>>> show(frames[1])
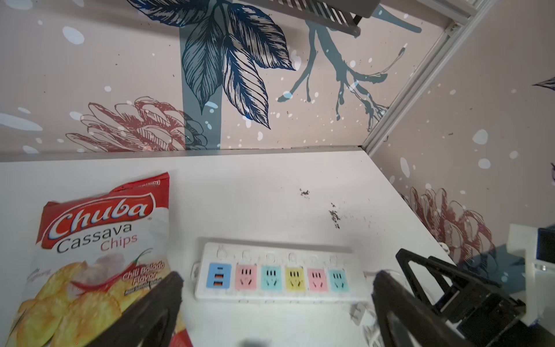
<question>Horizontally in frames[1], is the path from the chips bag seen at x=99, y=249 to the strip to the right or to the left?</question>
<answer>right</answer>
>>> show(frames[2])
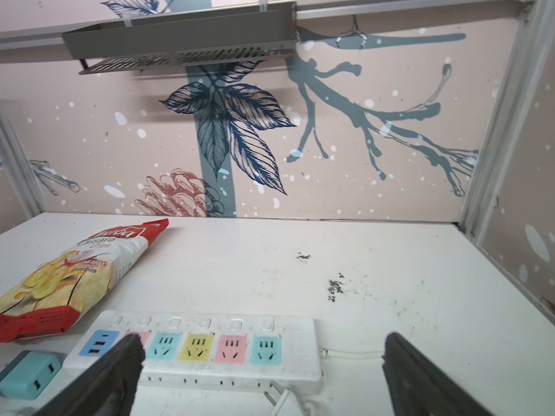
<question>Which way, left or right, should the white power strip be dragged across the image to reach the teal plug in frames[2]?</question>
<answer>left</answer>
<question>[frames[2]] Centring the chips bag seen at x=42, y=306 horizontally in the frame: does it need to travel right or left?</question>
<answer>right</answer>
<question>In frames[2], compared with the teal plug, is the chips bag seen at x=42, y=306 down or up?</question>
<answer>up</answer>
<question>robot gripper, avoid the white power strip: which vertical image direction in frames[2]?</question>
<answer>up</answer>
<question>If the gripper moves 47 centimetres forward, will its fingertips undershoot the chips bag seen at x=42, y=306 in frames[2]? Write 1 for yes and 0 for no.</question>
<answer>0</answer>
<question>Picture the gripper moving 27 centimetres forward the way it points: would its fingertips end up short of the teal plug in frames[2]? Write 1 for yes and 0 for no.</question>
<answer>0</answer>
